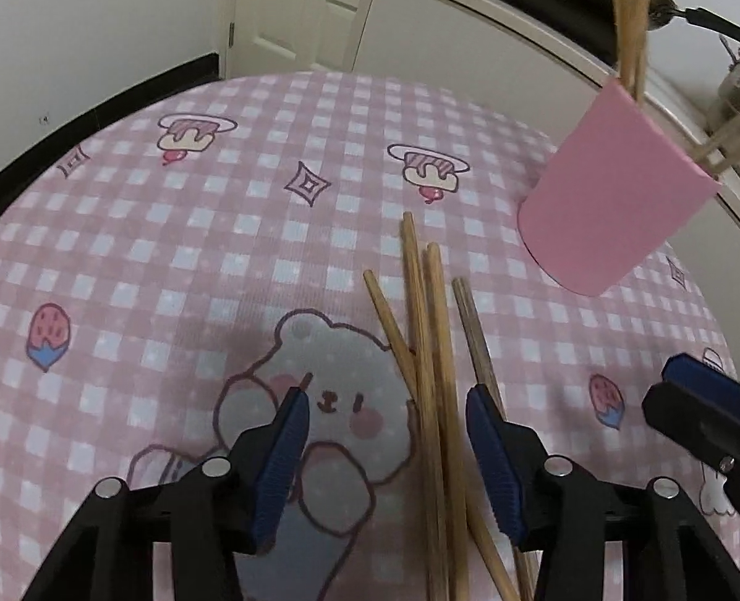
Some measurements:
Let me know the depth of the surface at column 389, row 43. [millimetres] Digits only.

434

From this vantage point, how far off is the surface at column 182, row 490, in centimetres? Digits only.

6.8

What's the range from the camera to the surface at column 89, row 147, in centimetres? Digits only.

17.9

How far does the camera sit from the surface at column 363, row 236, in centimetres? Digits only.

18.7

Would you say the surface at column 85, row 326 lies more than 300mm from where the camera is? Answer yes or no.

no

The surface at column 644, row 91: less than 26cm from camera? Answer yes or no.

yes

